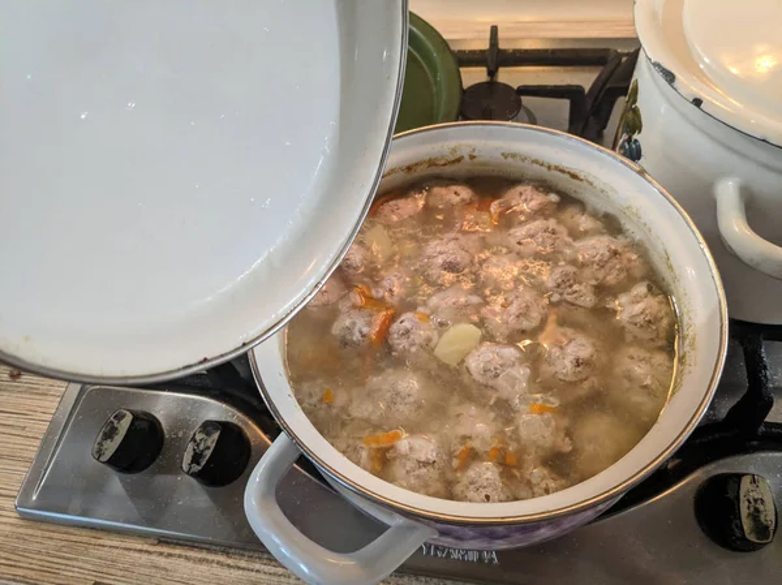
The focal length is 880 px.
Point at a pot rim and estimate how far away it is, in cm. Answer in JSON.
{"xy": [605, 493], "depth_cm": 45.9}
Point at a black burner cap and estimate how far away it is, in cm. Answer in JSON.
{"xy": [490, 102], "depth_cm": 71.2}
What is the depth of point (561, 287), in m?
0.59
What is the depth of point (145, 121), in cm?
40.7
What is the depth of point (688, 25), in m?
0.52
